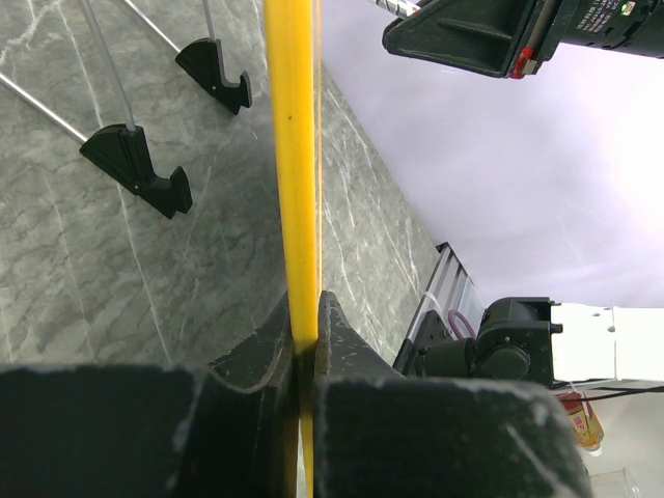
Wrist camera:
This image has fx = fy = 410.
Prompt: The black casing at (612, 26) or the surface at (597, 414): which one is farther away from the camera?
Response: the surface at (597, 414)

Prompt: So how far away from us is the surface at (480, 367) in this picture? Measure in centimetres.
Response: approx. 38.5cm

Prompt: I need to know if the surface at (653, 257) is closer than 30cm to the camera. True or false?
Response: false

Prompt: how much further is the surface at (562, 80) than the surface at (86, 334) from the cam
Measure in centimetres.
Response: approx. 31.1cm

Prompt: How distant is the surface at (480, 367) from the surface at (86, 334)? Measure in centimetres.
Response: approx. 32.8cm

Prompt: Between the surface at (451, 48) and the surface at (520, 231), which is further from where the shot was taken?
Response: the surface at (520, 231)

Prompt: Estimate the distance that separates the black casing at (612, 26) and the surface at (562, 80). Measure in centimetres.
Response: approx. 30.9cm

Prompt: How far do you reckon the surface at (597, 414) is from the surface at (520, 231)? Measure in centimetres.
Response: approx. 45.4cm

